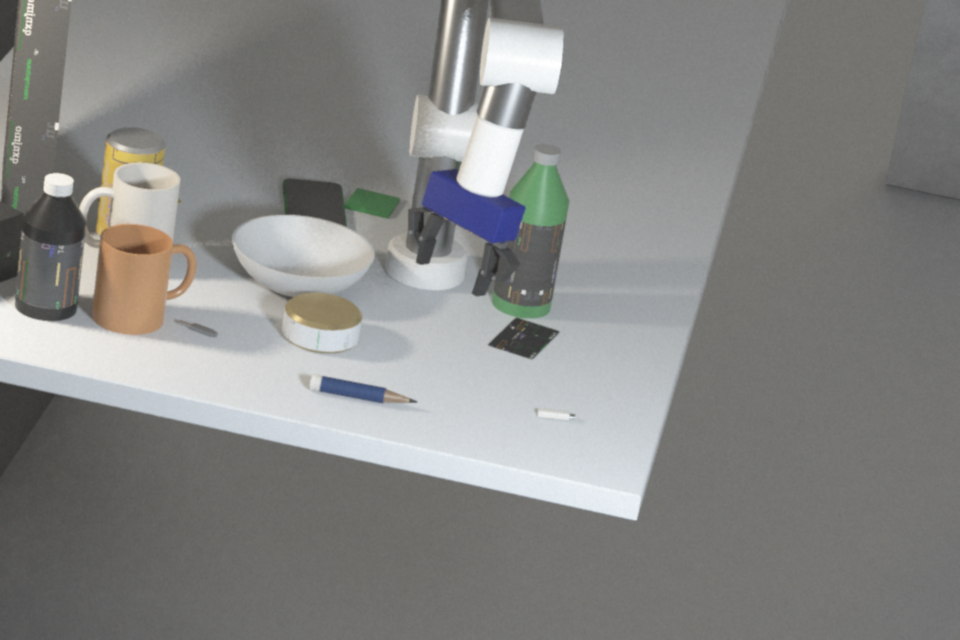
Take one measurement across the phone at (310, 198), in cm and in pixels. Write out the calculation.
Real size ≈ 7.3 cm
Endpoints: (283, 193), (344, 205)
Size in pixels = √((344 - 283)² + (205 - 193)²) = 62 px
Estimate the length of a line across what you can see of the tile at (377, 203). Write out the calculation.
Real size ≈ 5.5 cm
Endpoints: (350, 197), (394, 208)
Size in pixels = √((394 - 350)² + (208 - 197)²) = 45 px
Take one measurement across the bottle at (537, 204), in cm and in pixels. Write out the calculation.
Real size ≈ 20.2 cm
Endpoints: (519, 317), (548, 144)
Size in pixels = √((548 - 519)² + (317 - 144)²) = 175 px
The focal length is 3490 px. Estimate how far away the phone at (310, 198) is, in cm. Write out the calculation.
Distance = focal length · real size / size in pixels = 3490 · 7.3 / 62 = 410.9 cm
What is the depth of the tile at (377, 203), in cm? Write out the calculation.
Distance = focal length · real size / size in pixels = 3490 · 5.5 / 45 = 426.6 cm
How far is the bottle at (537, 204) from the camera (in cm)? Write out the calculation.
Distance = focal length · real size / size in pixels = 3490 · 20.2 / 175 = 402.8 cm
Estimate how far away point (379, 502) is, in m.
5.162
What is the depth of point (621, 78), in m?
4.603
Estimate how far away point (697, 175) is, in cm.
434.9
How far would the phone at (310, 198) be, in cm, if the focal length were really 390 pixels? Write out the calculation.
Distance = focal length · real size / size in pixels = 390 · 7.3 / 62 = 45.9 cm
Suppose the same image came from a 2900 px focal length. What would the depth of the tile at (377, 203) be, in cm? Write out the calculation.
Distance = focal length · real size / size in pixels = 2900 · 5.5 / 45 = 354.4 cm
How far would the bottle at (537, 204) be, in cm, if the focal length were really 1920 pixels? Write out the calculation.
Distance = focal length · real size / size in pixels = 1920 · 20.2 / 175 = 221.6 cm
